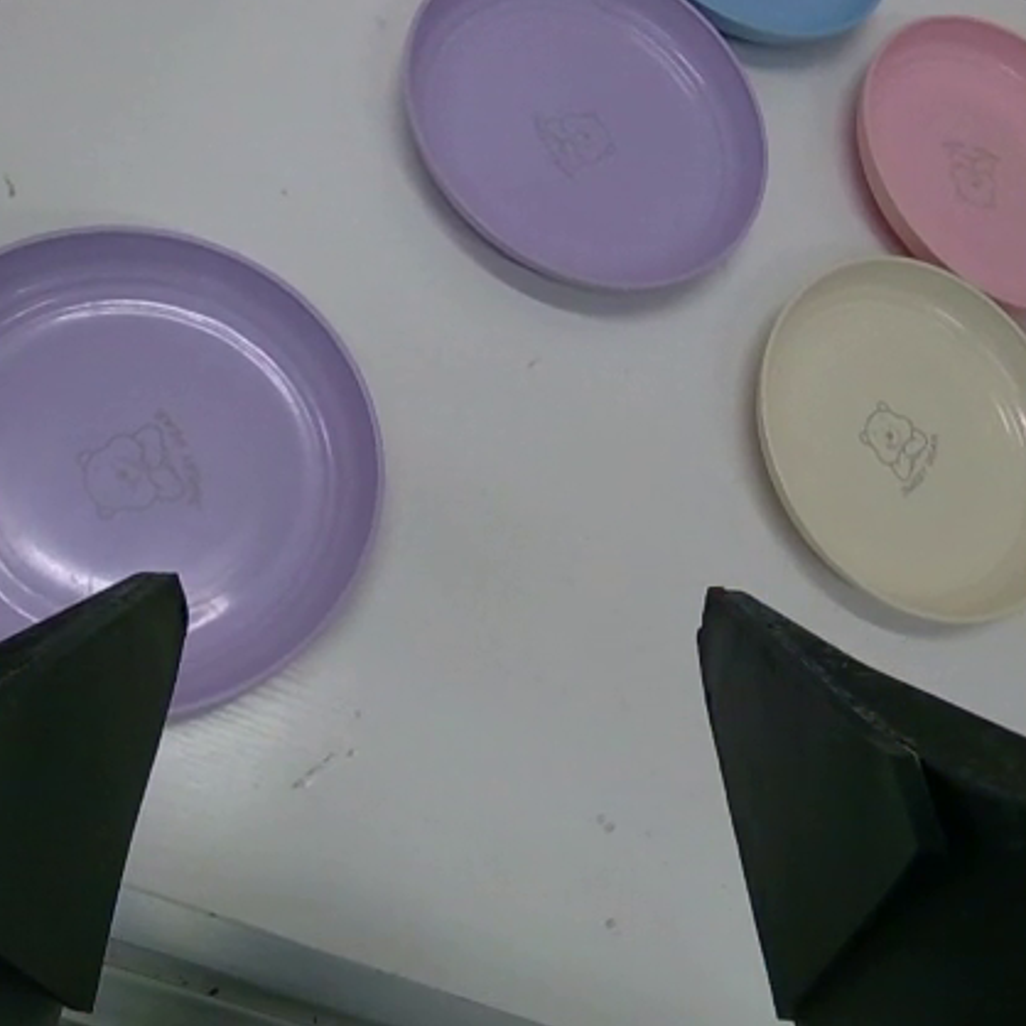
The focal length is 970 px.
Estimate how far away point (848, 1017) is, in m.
0.090
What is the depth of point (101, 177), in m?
0.422
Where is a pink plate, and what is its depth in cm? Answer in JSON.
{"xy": [995, 165], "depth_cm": 59.0}
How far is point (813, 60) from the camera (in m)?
0.572
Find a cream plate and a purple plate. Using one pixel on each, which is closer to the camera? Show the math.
Cream plate: at (919, 443), depth ≈ 51.6 cm
Purple plate: at (106, 406), depth ≈ 39.4 cm
Depths: 39.4 < 51.6
Answer: purple plate
